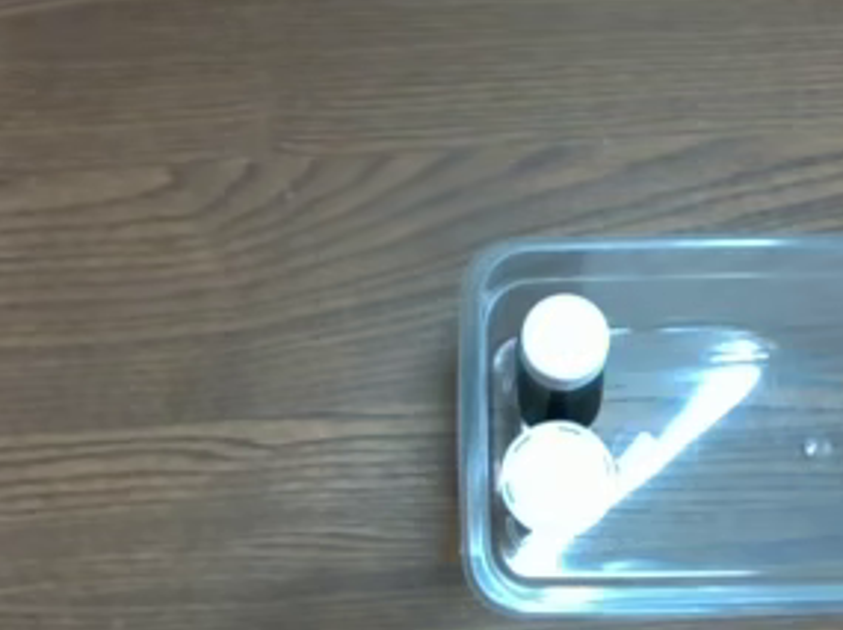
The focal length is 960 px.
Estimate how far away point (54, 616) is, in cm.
40.8
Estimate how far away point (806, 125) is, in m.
0.462
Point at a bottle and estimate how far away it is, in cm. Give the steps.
Pixel: (563, 344)
Edge pixels: (519, 359), (604, 359)
Size in the image = 604 - 519 = 85 px
Real size ≈ 2.8 cm
Distance = focal length × real size / size in the image = 960 × 2.8 / 85 = 31.6 cm
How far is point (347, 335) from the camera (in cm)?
43.4
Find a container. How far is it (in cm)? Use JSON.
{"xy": [755, 424], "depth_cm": 43.5}
